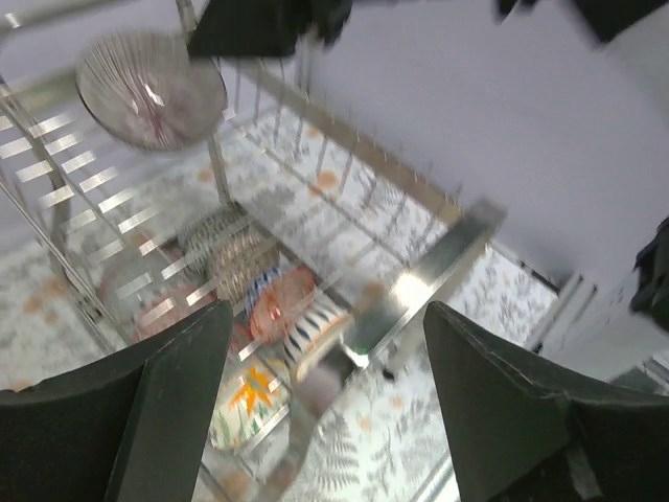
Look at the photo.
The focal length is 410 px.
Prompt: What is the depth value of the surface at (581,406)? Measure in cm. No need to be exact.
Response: About 6 cm.

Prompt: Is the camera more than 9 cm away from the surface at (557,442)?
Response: Nope.

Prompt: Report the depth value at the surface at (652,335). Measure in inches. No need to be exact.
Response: About 13 in.

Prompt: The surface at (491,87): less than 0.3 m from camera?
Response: Nope.

